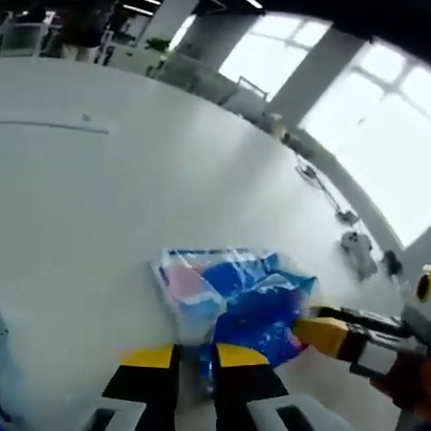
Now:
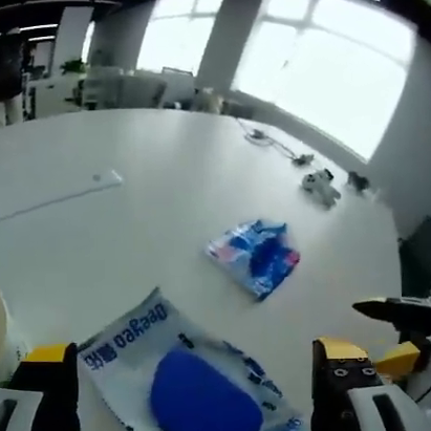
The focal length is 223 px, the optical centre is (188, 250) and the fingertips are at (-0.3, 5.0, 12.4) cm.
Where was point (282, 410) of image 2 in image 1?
out of view
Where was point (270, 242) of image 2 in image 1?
[279, 296]
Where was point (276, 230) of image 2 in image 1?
[297, 280]
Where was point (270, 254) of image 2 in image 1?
[270, 317]
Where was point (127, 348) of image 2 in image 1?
out of view
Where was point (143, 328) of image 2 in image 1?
out of view
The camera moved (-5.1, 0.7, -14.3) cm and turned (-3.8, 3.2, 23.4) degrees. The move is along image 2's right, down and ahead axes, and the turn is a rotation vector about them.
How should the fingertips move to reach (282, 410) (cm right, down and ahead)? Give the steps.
Same point in image 1: out of view, so can't triangulate
Estimated depth ≈ 16.0 cm
Right of the camera ≈ 9.1 cm
Down from the camera ≈ 15.4 cm
Offset = (right, down, depth) − fingertips = (9.1, 15.4, 16.0) − (-0.3, 5.0, 12.4) = (9.4, 10.4, 3.6) cm
Would the fingertips close on that exact spot? no
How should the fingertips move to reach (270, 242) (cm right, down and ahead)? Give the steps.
Same point in image 1: (279, 296)
Lens distortion: small
Without the rotation = (279, 296) rotated by (3.8, -3.2, -23.4) degrees = (272, 244)
Shift in x = 272 − 270 = 2 px, too small to triangulate
Estimated depth ≈ 31.0 cm
Right of the camera ≈ 11.9 cm
Down from the camera ≈ -1.1 cm
Offset = (right, down, depth) − fingertips = (11.9, -1.1, 31.0) − (-0.3, 5.0, 12.4) = (12.2, -6.1, 18.6) cm
Would the fingertips close on that exact spot? no
